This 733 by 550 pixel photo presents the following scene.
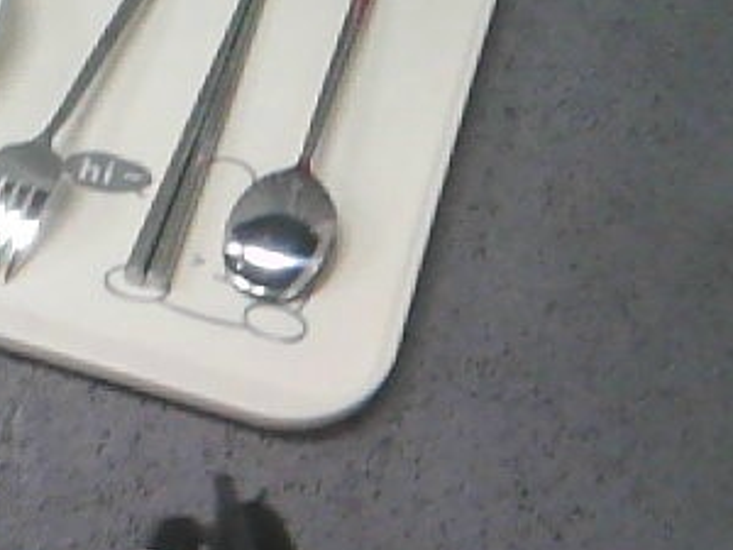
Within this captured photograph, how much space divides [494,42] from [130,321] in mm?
197

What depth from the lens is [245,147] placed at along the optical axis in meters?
0.427

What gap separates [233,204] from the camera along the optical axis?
0.410m

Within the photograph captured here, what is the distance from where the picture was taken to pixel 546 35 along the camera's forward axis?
49.0cm

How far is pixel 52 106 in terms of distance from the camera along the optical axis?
426mm

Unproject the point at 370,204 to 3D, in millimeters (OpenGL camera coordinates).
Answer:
(1, 24, -417)

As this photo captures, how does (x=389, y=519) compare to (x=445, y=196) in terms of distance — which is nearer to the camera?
(x=389, y=519)

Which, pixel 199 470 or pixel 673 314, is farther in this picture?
pixel 673 314

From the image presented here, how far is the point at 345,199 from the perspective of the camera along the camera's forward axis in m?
0.418

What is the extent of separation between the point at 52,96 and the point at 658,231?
0.715 ft

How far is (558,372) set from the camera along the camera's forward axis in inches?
15.13

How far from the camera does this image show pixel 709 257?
1.392 feet

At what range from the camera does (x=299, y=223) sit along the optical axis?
39.8cm

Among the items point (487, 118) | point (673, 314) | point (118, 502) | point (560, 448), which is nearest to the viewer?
point (118, 502)

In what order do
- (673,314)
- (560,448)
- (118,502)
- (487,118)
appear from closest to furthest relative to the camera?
(118,502) → (560,448) → (673,314) → (487,118)

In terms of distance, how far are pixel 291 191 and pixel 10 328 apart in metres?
0.103

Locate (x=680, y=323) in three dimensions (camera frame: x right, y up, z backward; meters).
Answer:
(0.099, -0.016, -0.404)

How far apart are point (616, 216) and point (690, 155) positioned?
4.5 cm

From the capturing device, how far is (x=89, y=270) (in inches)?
15.03

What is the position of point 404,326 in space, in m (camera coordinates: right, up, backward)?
(0.012, -0.016, -0.387)

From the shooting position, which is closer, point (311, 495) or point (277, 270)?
point (311, 495)

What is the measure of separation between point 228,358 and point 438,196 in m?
0.102

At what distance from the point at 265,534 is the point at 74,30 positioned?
1.243ft
